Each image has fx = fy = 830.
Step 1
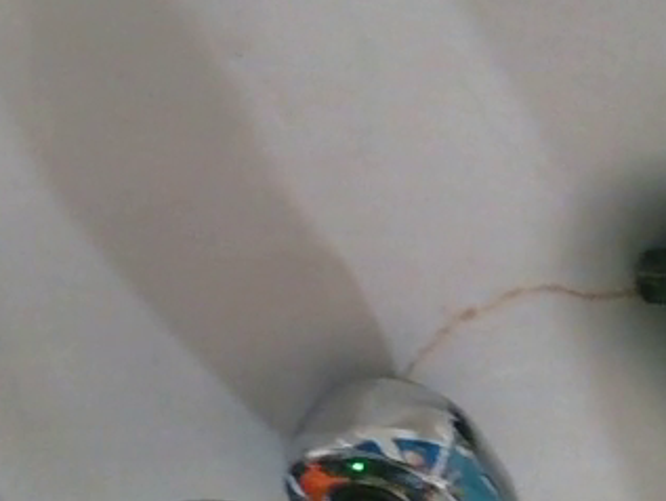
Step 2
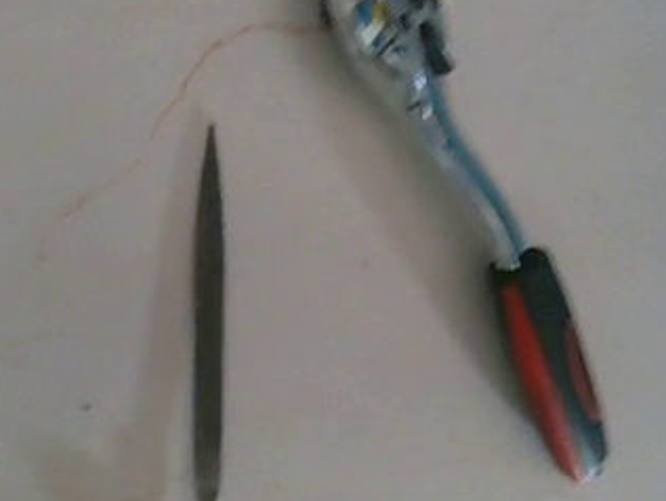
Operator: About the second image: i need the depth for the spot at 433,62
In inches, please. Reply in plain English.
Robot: Looks like 7.6 inches.
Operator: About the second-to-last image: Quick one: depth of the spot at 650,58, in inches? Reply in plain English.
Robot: 4.8 inches, roughly.
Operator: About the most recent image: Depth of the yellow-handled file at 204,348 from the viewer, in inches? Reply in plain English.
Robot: Maybe 7.8 inches.
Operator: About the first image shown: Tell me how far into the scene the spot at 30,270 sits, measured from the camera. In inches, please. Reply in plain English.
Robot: Roughly 4.3 inches from the viewpoint.
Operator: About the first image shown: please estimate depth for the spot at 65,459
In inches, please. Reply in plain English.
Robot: 4.6 inches from the camera.
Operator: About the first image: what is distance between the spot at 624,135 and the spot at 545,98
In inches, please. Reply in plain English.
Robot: approx 0.5 inches
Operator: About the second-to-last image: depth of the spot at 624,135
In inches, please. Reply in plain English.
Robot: The spot at 624,135 sits about 4.9 inches away.
